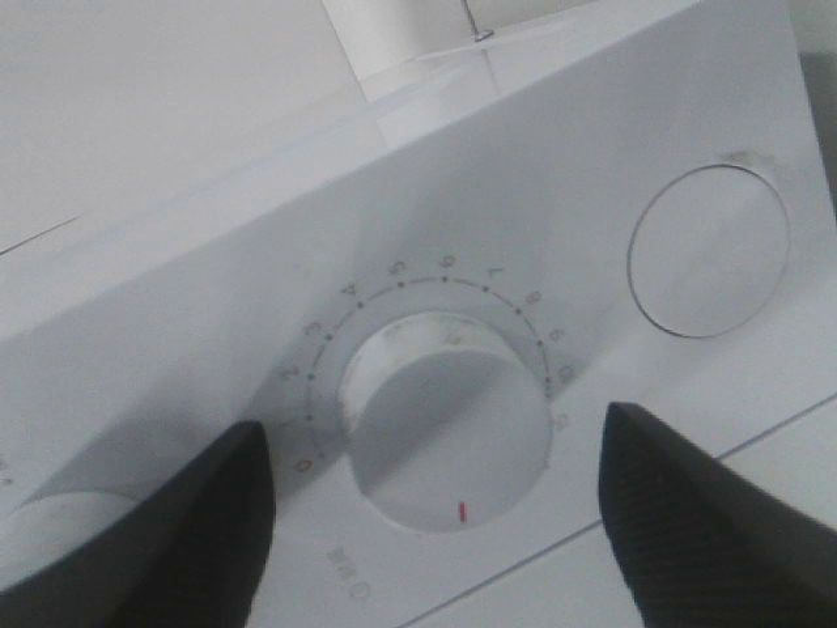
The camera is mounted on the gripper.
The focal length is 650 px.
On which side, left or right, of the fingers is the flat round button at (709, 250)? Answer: right
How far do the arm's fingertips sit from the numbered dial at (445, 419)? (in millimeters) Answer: approximately 13 mm
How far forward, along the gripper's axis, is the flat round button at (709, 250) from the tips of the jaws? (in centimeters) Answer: approximately 2.2 cm
